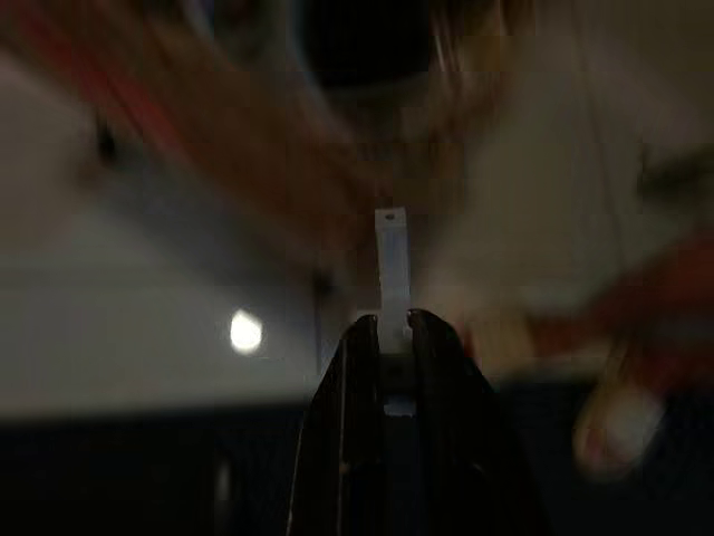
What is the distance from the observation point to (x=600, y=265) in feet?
2.967

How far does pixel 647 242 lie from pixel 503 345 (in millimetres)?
412

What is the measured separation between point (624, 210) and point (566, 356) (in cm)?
35.0

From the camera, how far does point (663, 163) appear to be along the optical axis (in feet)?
3.077

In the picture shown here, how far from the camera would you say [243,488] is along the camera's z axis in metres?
0.676

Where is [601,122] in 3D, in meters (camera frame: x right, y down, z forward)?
(0.522, -0.299, 0.956)

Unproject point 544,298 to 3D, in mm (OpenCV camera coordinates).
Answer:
(365, 70, 874)

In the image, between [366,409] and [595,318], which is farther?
[595,318]

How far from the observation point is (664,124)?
94.2cm

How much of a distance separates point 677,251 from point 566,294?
199 mm

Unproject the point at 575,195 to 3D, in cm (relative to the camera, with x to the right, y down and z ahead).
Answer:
(44.9, -13.7, 92.4)

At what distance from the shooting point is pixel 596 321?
2.713ft

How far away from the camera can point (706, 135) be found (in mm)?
909

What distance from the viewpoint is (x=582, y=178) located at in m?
0.934

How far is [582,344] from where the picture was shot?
0.825 meters

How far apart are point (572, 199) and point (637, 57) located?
35.0 centimetres

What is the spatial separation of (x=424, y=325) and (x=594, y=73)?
1.100 meters

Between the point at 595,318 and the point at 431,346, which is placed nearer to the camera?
the point at 431,346

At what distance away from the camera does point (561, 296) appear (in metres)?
0.880

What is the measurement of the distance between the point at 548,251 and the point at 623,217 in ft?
0.626
